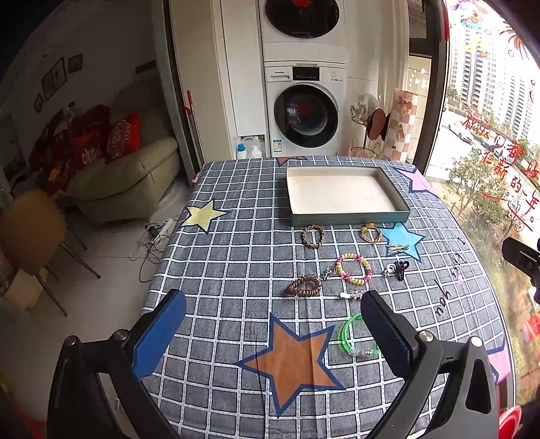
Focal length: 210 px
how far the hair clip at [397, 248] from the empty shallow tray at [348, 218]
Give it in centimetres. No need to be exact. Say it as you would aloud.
thirteen centimetres
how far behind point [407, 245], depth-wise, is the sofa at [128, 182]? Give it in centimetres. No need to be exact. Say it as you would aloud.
sixty-two centimetres
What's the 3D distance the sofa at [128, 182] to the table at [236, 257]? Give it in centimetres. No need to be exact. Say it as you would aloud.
one hundred four centimetres
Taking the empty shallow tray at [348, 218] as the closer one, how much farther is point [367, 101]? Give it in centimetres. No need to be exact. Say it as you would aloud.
seventy-four centimetres
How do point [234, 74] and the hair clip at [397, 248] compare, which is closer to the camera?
the hair clip at [397, 248]
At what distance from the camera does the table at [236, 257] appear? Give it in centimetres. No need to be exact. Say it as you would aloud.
forty centimetres
